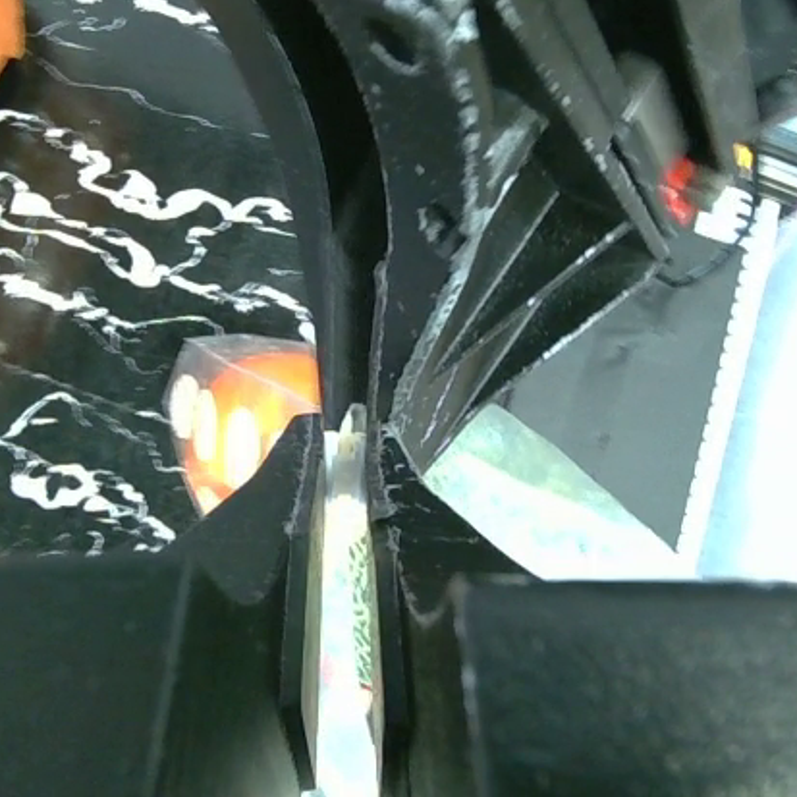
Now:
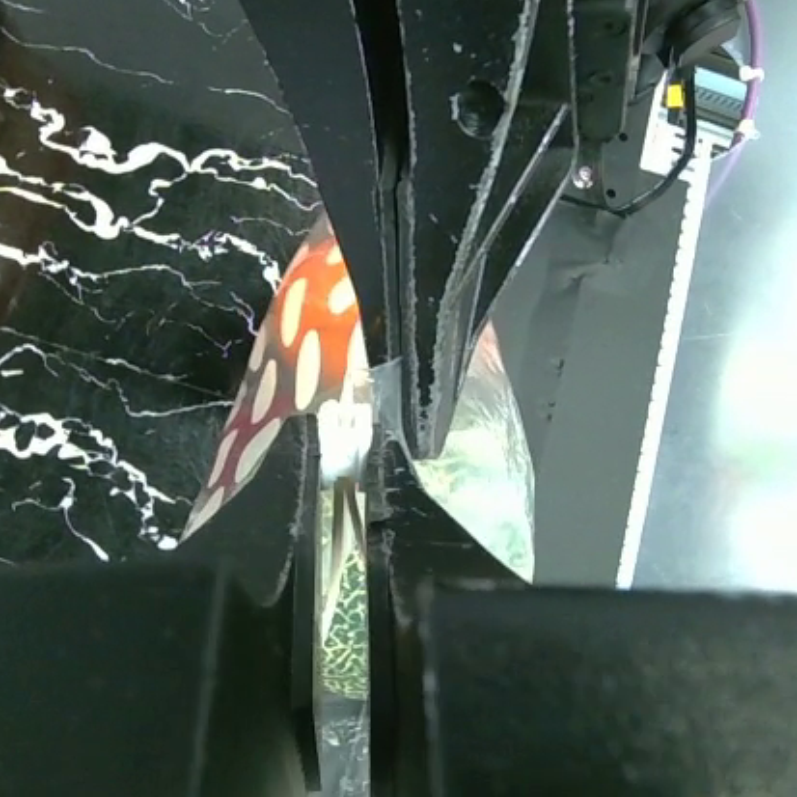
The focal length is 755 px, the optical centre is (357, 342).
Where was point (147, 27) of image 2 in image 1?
[194, 69]
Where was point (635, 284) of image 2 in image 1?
[686, 355]
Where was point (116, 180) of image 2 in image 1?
[156, 226]
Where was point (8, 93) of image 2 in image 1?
[54, 133]
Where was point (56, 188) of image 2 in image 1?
[96, 232]
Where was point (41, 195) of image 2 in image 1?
[81, 239]
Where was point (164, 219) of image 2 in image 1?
[205, 268]
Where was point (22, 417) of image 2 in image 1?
[51, 467]
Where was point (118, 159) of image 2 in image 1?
[161, 204]
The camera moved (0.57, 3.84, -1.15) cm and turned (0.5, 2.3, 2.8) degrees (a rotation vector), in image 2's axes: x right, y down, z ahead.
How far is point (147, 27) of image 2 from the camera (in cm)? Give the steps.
Same point in image 1: (194, 69)
Lens distortion: small
With the camera's turn undone = (194, 69) rotated by (-0.5, -2.3, -2.8) degrees = (149, 83)
Parallax in y = 83 - 27 = 56 px
Pixels from centre = 83 - 342 = -259 px
Depth = (focal length · move down - pixels from centre · move ahead) / parallax = (755 · 3.84 - (-259) · (-1.15)) / 56 = (2899.2 - 297.85) / 56 = 2601.35 / 56 = 46.5 cm
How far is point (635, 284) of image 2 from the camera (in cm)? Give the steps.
Same point in image 1: (686, 355)
Lens distortion: small
With the camera's turn undone = (686, 355) rotated by (-0.5, -2.3, -2.8) degrees = (651, 346)
Parallax in y = 346 - 284 = 62 px
Pixels from centre = 346 - 342 = 4 px
Depth = (focal length · move down - pixels from centre · move ahead) / parallax = (755 · 3.84 - 4 · (-1.15)) / 62 = (2899.2 - (-4.6)) / 62 = 2903.8 / 62 = 46.8 cm
